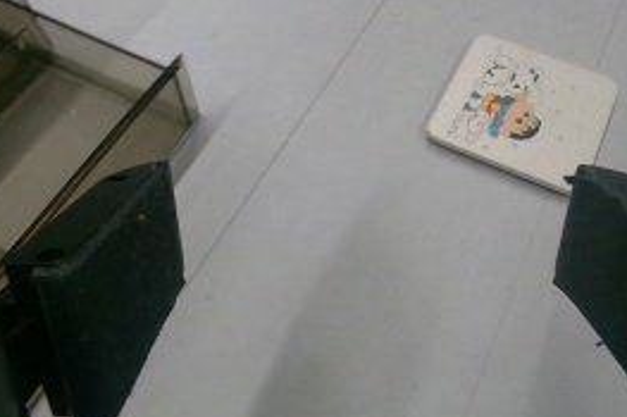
In the real world, how wide is the small white square coaster? Measure in cm. Reply in plain English.
5.7 cm, roughly.
The small white square coaster — depth? Measure in cm. Reply in plain English.
18.5 cm or so.
